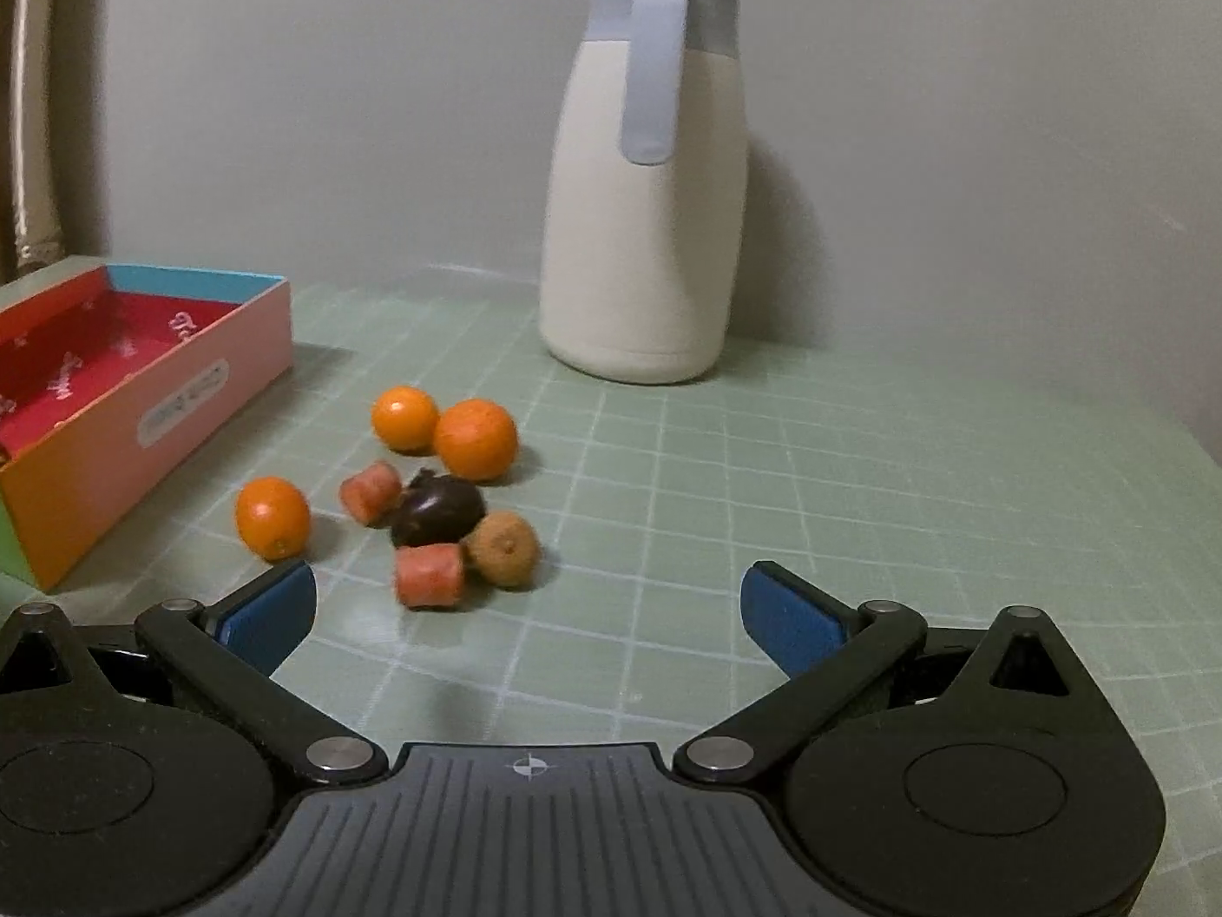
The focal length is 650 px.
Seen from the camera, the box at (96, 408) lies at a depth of 22 cm.
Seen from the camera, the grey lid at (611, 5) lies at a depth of 33 cm.
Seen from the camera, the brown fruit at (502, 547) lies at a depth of 23 cm.
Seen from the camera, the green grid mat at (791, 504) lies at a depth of 30 cm.
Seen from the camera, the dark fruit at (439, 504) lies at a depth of 24 cm.
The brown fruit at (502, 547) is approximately 3 cm in width.
